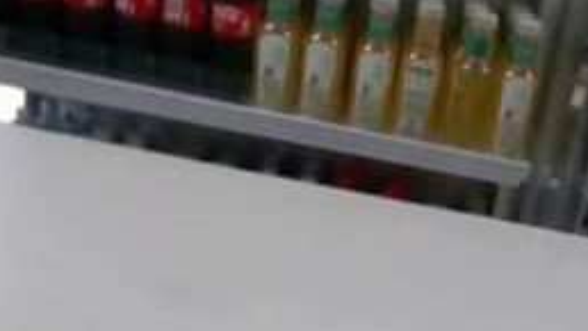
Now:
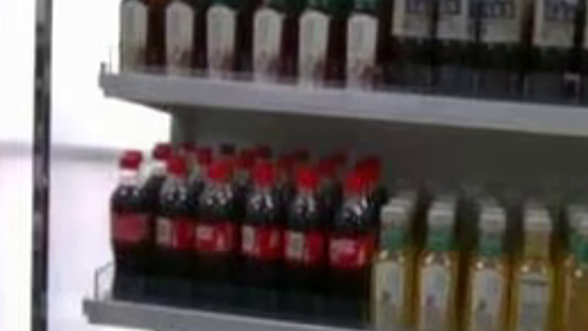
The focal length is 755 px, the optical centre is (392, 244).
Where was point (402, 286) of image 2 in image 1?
[286, 62]
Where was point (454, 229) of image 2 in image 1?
[345, 7]
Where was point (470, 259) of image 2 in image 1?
[359, 40]
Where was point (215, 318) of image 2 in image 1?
[86, 79]
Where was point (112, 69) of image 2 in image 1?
out of view
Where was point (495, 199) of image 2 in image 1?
out of view
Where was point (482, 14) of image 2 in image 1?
out of view
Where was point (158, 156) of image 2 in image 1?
out of view
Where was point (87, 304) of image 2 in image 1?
out of view
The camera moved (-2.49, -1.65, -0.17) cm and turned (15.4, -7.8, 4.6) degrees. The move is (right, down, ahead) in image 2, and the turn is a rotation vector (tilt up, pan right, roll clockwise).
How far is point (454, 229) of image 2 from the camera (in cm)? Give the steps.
In image 1: (345, 7)
Lens distortion: small
Without the rotation = (345, 7) rotated by (-15.4, 7.8, -4.6) degrees = (438, 218)
Disparity in x = 438 - 454 = -16 px
Pixels from centre = 438 - 392 = 46 px
Depth = (focal length * move right - pixels from centre * move ahead) / disparity = (755 * (-2.49) - 46 * (-0.17)) / (-16) = (-1879.95 - (-7.82)) / (-16) = -1872.13 / (-16) = 117.0 cm
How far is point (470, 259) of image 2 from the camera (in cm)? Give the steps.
In image 1: (359, 40)
Lens distortion: small
Without the rotation = (359, 40) rotated by (-15.4, 7.8, -4.6) degrees = (454, 247)
Disparity in x = 454 - 470 = -16 px
Pixels from centre = 454 - 392 = 62 px
Depth = (focal length * move right - pixels from centre * move ahead) / disparity = (755 * (-2.49) - 62 * (-0.17)) / (-16) = (-1879.95 - (-10.54)) / (-16) = -1869.41 / (-16) = 116.8 cm
